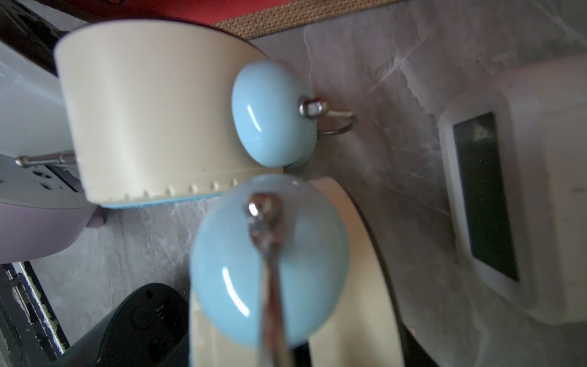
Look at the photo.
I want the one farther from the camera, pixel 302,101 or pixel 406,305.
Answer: pixel 406,305
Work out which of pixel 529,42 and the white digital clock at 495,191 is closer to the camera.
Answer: white digital clock at 495,191
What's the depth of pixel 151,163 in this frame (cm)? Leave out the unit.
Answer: 6.3
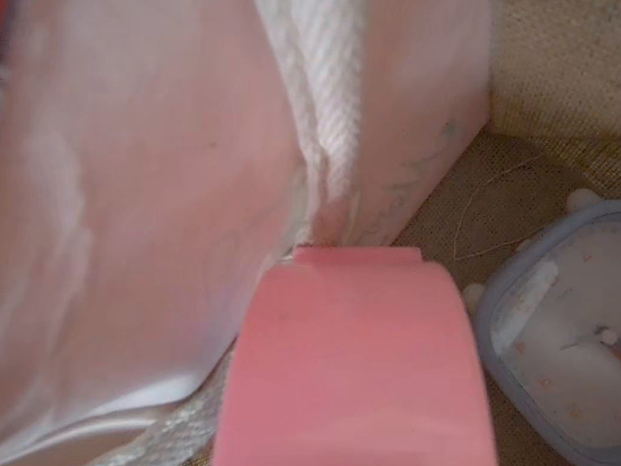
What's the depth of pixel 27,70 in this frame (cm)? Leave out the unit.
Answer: 4.8
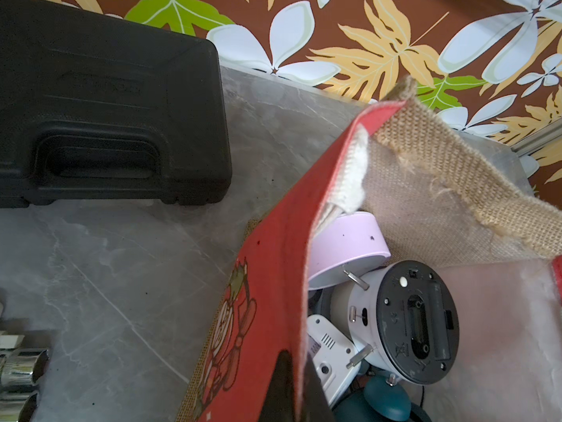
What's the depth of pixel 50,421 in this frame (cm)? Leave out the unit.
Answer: 21.6
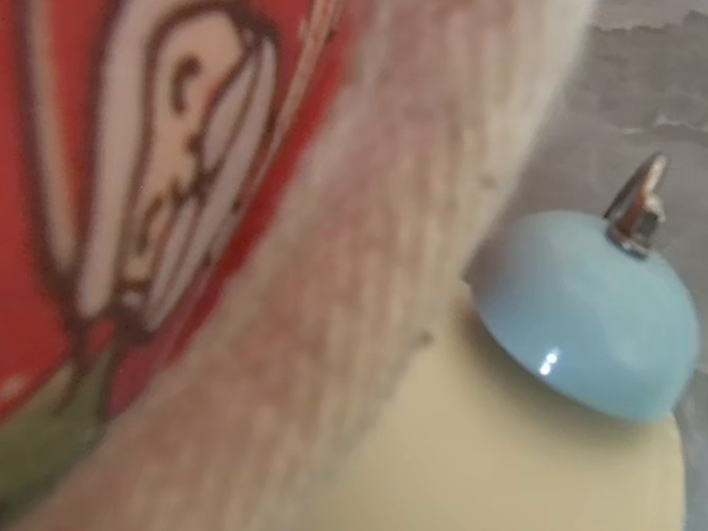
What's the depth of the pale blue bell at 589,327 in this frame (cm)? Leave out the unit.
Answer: 7.6
